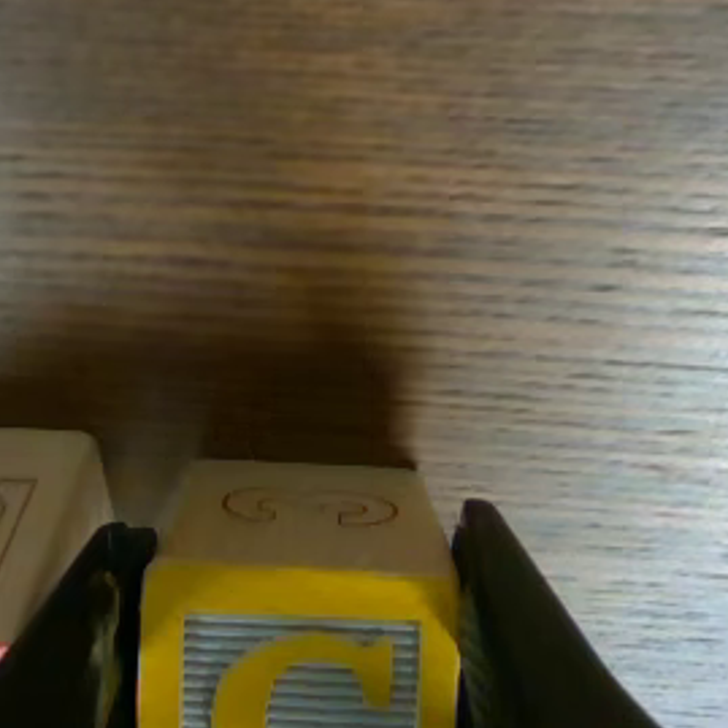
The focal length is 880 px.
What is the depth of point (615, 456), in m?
0.106
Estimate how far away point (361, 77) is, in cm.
8.4
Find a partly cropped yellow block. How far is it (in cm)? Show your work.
Position in the image: (304, 572)
Endpoints: (144, 602), (456, 602)
Size in the image = 456 - 144 = 312 px
Real size ≈ 2.9 cm
Depth = focal length * real size / size in the image = 880 * 2.9 / 312 = 8.2 cm
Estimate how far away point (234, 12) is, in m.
0.082
